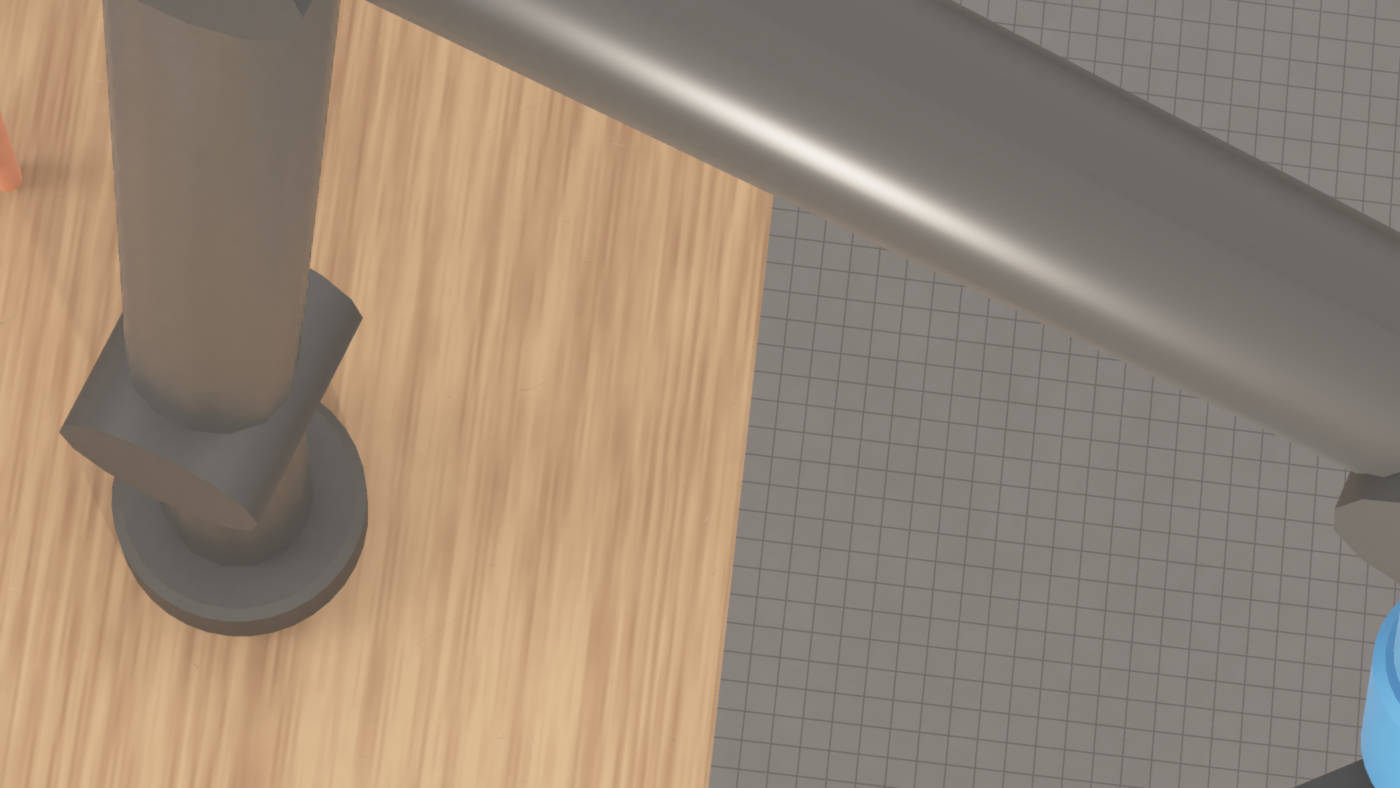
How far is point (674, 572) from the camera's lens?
144.0 cm

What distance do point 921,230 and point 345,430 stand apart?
2.032ft

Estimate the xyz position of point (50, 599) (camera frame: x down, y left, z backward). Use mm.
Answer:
(77, 242, -1423)

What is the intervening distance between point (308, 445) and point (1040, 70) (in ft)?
2.059

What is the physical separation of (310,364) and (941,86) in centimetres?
45.8

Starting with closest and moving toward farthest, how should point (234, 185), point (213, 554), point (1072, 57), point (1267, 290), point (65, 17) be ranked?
1. point (1267, 290)
2. point (234, 185)
3. point (213, 554)
4. point (65, 17)
5. point (1072, 57)

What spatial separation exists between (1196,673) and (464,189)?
833 millimetres

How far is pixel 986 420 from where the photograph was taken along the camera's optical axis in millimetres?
2211

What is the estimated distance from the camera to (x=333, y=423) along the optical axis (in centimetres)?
141.2

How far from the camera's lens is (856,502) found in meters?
2.193

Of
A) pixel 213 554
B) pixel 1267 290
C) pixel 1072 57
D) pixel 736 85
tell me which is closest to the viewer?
pixel 736 85

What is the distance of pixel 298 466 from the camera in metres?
1.318

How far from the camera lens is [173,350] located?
1.112m

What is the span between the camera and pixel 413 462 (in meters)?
1.445

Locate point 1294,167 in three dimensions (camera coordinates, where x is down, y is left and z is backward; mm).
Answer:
(-134, -353, -2264)

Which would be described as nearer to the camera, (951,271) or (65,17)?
(951,271)

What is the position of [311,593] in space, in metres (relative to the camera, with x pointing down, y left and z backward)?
(0.073, 0.142, -1.396)

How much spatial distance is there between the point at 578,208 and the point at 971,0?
84.6cm

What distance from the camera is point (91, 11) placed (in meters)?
1.484

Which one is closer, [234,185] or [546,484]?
[234,185]

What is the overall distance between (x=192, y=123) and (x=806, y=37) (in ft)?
0.566

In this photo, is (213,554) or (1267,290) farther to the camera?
(213,554)

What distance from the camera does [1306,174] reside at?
89.12 inches
